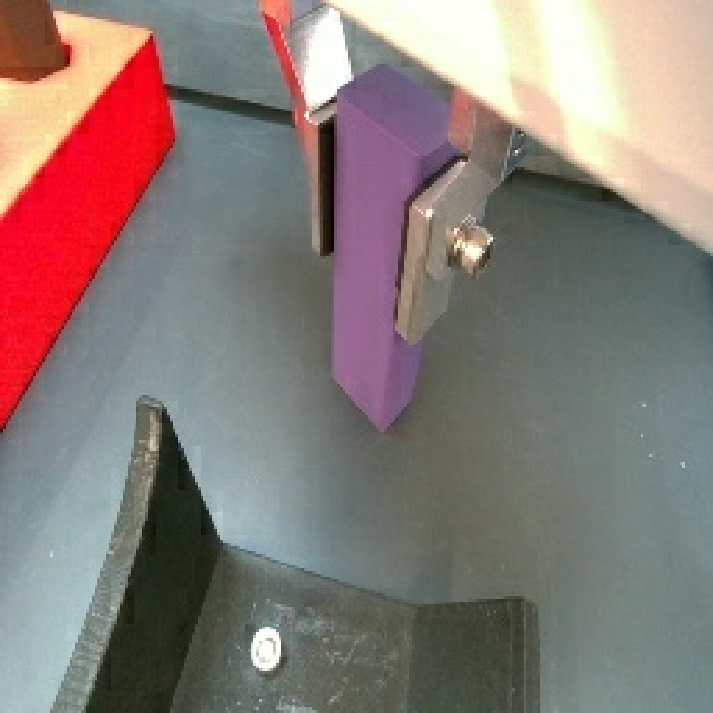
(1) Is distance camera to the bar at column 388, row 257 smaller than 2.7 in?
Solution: No
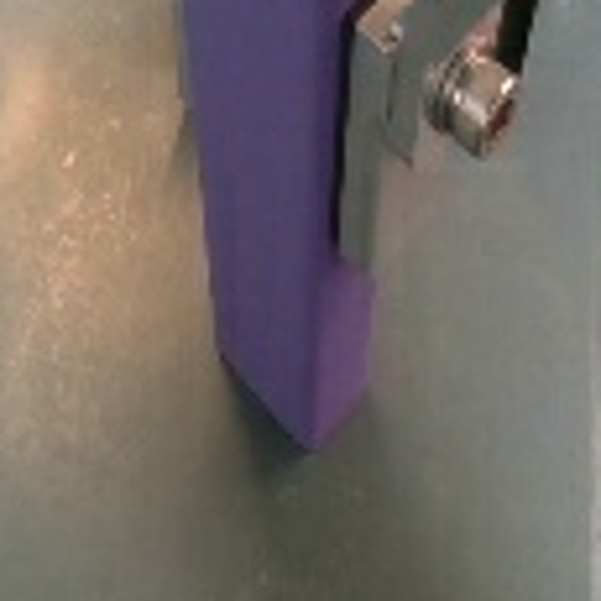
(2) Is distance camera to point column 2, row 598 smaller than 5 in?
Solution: No
